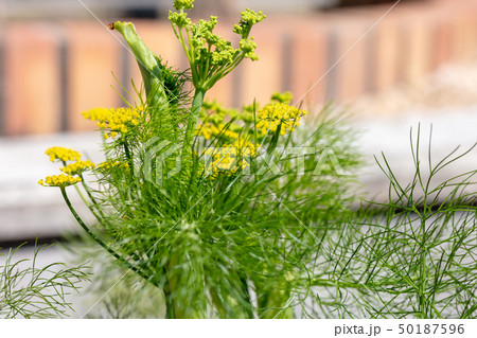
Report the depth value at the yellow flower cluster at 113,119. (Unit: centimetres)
91.5 centimetres
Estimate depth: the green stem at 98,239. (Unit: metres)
0.901 metres
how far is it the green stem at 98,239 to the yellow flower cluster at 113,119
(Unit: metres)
0.102 metres
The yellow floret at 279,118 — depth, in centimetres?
92.2 centimetres
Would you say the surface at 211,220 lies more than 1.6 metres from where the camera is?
no
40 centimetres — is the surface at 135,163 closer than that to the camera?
no
